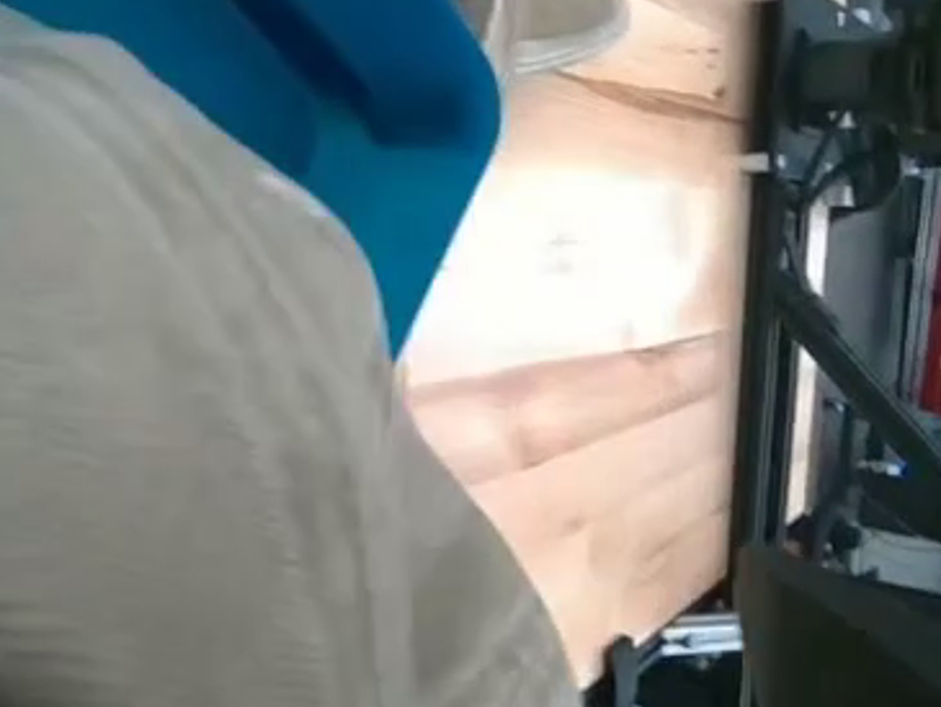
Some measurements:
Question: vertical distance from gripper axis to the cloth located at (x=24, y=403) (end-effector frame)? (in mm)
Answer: The cloth located at (x=24, y=403) is 34 mm up.

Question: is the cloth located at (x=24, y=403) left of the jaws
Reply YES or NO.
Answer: YES.

